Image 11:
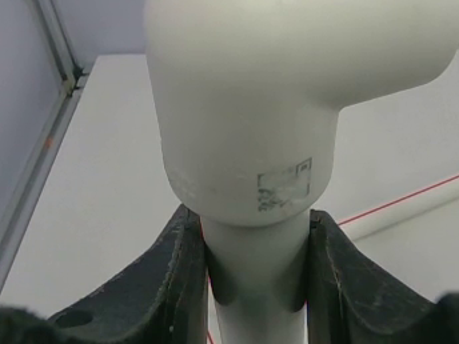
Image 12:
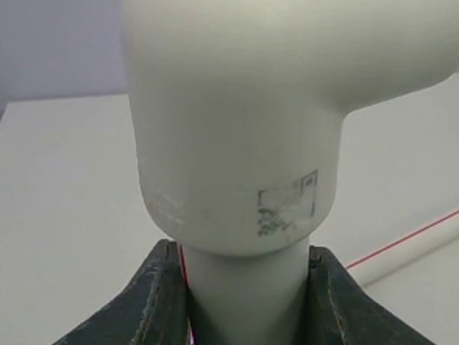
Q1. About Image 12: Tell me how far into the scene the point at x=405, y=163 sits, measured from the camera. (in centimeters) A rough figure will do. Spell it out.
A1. sixty-two centimetres

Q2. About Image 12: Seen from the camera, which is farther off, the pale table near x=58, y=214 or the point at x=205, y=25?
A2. the pale table near x=58, y=214

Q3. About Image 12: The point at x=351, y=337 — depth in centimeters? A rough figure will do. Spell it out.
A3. nine centimetres

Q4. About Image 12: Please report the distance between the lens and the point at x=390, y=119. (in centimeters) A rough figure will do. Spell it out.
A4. sixty-seven centimetres

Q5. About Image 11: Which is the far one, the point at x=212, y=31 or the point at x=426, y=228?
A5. the point at x=426, y=228

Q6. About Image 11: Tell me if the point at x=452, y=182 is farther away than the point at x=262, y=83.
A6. yes

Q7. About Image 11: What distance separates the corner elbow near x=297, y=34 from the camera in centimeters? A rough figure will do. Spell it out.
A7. eight centimetres

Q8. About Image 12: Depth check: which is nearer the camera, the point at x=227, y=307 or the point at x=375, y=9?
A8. the point at x=375, y=9

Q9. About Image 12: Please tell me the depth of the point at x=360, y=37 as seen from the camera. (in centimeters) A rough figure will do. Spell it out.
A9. seven centimetres

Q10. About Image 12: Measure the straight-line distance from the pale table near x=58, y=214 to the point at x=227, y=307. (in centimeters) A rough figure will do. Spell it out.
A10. fifty-two centimetres

